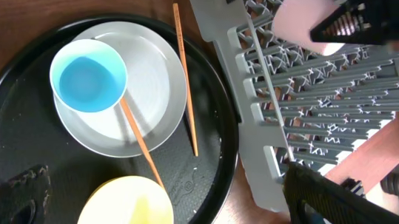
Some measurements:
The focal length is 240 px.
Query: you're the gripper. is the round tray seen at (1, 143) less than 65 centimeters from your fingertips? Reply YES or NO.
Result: YES
